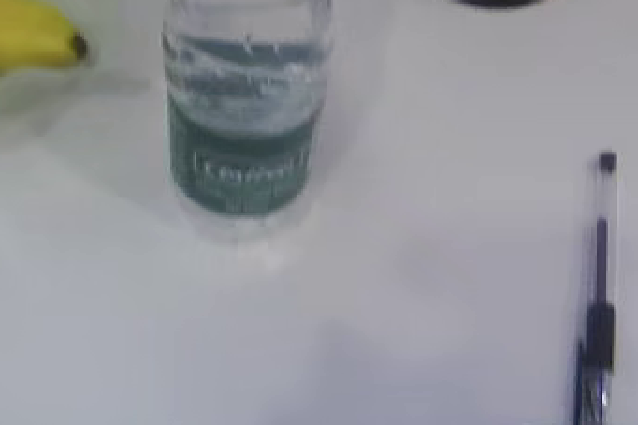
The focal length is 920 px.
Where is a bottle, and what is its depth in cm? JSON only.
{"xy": [247, 10], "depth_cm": 28.8}
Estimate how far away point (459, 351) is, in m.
0.372
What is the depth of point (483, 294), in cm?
38.6
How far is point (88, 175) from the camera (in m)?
0.415
